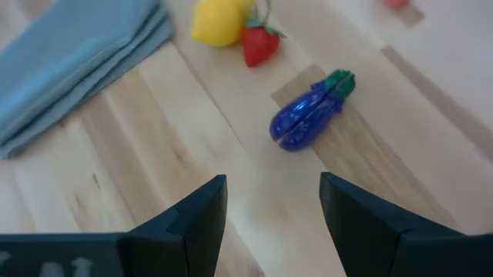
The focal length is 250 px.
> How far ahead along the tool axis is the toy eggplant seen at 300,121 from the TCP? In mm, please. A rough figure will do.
72mm.
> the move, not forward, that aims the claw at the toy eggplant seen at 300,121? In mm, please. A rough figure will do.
That's 26mm right and 8mm up.
